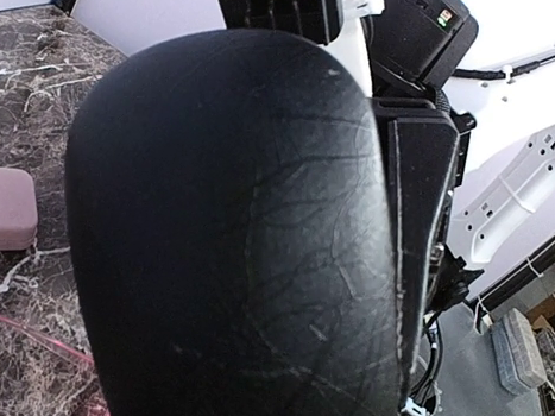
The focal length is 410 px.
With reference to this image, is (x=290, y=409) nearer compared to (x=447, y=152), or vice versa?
(x=290, y=409)

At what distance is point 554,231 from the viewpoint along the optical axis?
633 mm

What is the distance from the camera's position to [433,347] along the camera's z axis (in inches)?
20.85

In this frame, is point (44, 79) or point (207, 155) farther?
point (44, 79)

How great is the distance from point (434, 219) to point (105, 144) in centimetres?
9.0

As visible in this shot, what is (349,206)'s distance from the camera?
65 millimetres

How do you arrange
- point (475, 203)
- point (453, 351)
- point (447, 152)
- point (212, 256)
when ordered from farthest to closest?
point (453, 351), point (475, 203), point (447, 152), point (212, 256)

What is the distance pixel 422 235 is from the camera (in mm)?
108

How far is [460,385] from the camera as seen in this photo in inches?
21.08

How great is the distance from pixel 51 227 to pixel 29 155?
94mm

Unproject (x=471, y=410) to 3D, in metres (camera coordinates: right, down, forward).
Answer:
(0.292, 0.296, 0.509)

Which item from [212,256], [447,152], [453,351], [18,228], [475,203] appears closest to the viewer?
[212,256]

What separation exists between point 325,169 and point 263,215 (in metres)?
0.012

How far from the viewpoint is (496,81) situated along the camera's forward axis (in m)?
0.262

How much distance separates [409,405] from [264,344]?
46.8cm

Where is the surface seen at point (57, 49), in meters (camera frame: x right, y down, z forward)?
(-0.319, -0.236, 0.508)

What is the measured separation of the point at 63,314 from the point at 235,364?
0.276 metres

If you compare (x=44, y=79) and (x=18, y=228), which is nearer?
(x=18, y=228)

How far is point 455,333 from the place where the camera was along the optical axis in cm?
63.4

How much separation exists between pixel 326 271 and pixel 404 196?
0.058 metres

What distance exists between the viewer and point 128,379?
0.062 m

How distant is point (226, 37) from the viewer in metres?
0.066

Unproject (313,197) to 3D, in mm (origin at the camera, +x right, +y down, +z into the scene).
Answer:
(5, -2, 63)
